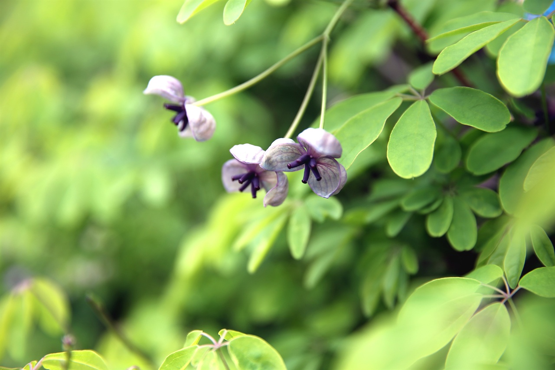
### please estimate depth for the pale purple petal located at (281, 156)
18.2 cm

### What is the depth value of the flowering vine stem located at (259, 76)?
21.4 cm

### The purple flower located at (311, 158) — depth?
18.2 cm

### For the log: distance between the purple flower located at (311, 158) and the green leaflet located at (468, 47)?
6.2 cm

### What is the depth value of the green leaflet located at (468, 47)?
18.1 cm

